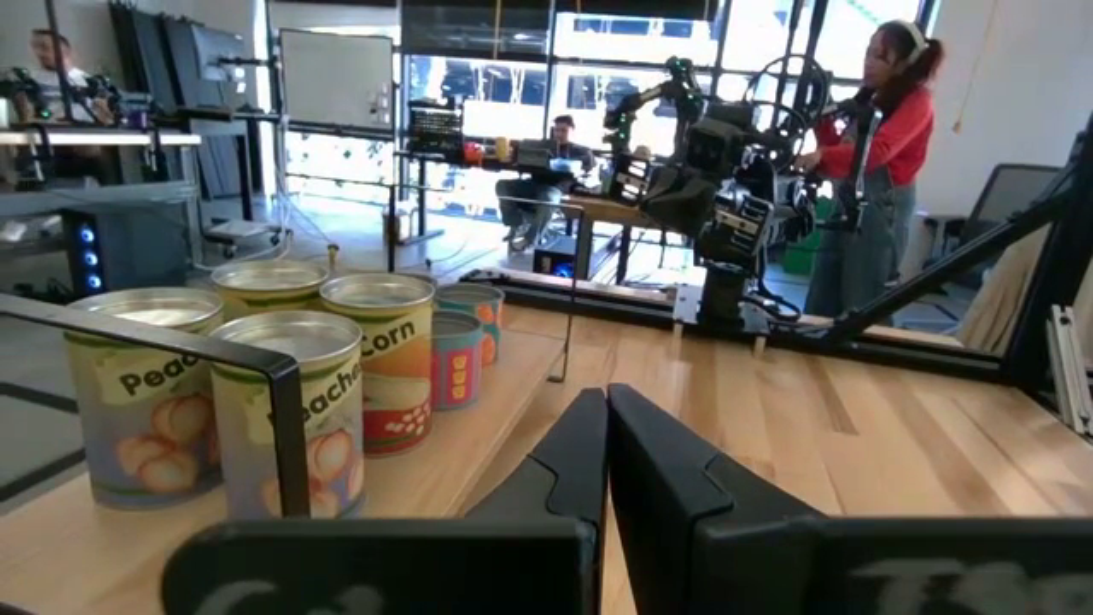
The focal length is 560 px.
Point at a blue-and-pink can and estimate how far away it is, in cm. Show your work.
Position in the image: (456, 327)
Edge pixels: (458, 313), (458, 407)
Size in pixels = 407 - 313 = 94 px
Actual size ≈ 7.3 cm
Distance = focal length * actual size / size in pixels = 560 * 7.3 / 94 = 43.5 cm
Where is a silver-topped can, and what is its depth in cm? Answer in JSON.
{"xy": [142, 385], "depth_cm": 26.0}
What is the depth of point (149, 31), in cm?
355.7
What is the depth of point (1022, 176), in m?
3.09
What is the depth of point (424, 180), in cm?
378.0
